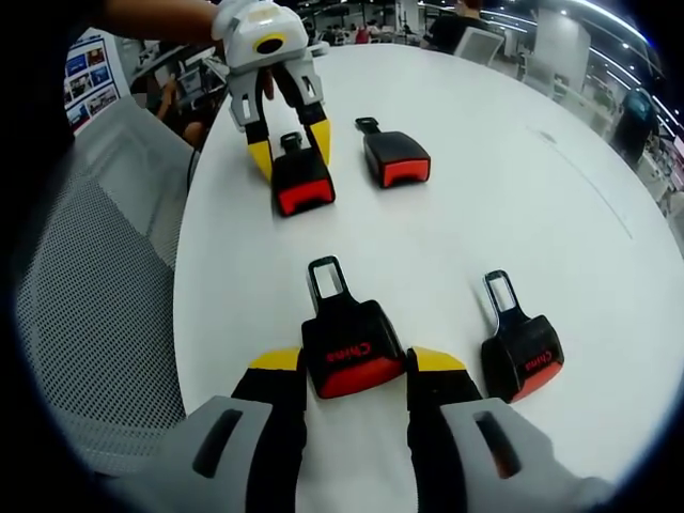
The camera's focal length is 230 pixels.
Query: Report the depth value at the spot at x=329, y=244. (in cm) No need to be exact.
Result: 17 cm
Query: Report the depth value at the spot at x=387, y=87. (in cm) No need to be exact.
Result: 38 cm
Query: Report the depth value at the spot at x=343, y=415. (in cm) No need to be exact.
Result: 10 cm
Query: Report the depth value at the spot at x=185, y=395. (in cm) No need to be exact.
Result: 11 cm
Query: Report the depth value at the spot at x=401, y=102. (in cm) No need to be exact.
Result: 32 cm
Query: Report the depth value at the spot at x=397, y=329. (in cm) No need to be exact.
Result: 13 cm
